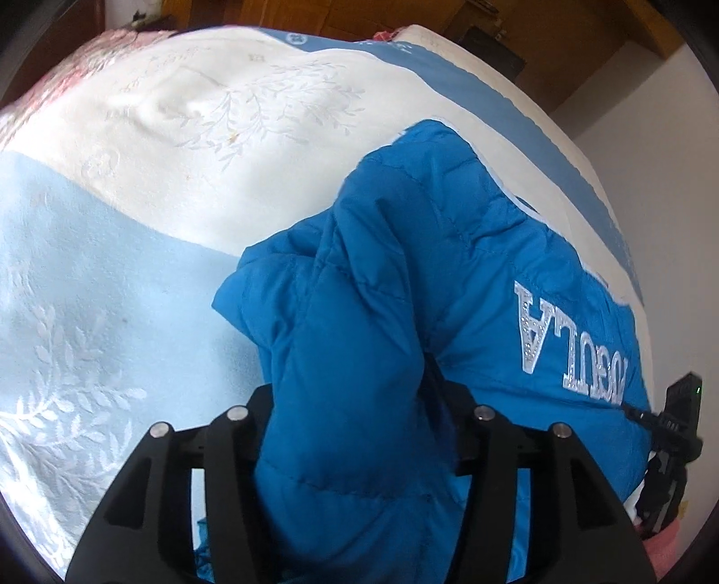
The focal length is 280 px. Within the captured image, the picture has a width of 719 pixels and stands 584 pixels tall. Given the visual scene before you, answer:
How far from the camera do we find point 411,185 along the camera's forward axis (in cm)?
12.4

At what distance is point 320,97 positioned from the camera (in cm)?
20.2

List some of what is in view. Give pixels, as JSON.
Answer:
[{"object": "bright blue quilted jacket", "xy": [404, 279]}]

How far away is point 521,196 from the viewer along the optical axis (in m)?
0.271

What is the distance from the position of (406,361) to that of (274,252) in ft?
0.223

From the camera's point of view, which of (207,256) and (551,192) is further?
(551,192)

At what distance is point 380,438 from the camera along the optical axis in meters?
0.069

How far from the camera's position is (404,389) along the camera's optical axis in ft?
0.254

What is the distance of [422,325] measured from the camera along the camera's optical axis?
0.409 feet

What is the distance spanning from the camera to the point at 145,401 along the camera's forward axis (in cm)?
10.4

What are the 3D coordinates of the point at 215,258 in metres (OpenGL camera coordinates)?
(-0.085, 0.021, -0.144)

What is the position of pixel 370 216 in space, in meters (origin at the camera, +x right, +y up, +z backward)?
(0.004, 0.028, -0.099)

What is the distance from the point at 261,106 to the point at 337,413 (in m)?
0.239

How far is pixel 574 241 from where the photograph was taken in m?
0.311

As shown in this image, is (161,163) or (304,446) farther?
(161,163)

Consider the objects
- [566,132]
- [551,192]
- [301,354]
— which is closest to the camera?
[301,354]

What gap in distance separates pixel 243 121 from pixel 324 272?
7.17 inches

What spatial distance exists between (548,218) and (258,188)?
34.1 cm
